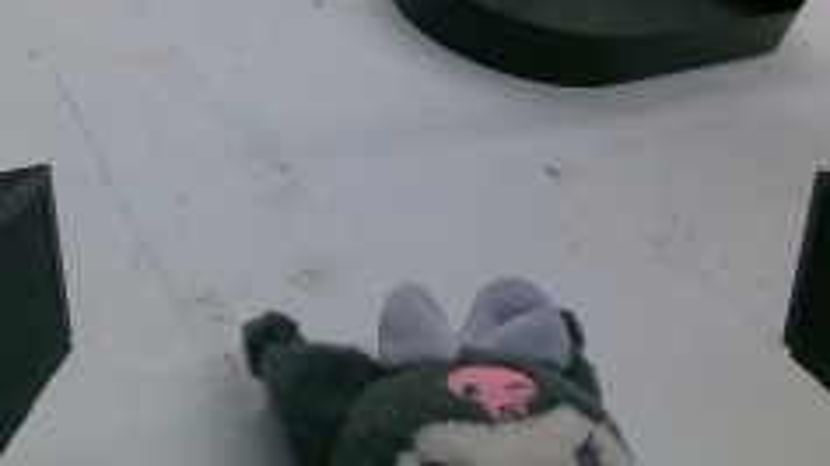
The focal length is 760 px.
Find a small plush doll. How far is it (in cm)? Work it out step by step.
Location: (457, 432)
Endpoints: (285, 427), (614, 427)
Apparent span = 614 - 285 = 329 px
Actual span ≈ 7.0 cm
Distance = focal length * actual span / apparent span = 760 * 7.0 / 329 = 16.2 cm
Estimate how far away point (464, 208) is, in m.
0.287
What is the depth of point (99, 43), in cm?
32.5
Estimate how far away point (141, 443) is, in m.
0.186
